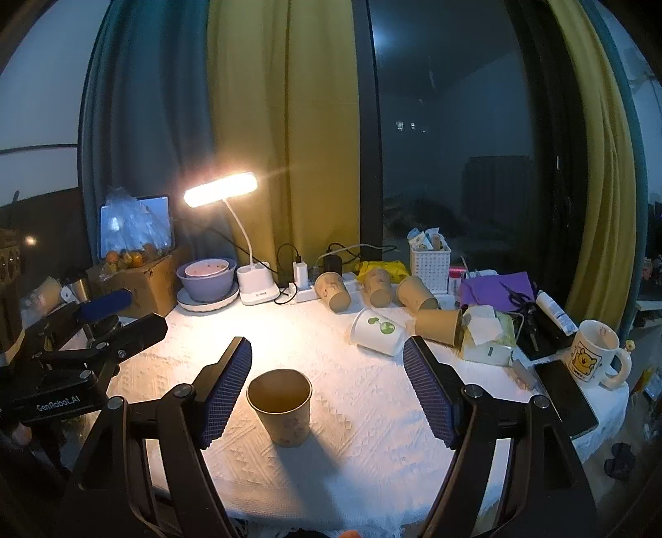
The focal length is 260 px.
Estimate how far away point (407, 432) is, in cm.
26.6
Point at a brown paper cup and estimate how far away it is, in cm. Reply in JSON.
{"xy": [412, 292], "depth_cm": 52.5}
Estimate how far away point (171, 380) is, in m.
0.349
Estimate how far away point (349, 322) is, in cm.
53.2
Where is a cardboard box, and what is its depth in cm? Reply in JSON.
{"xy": [155, 284], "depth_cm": 49.9}
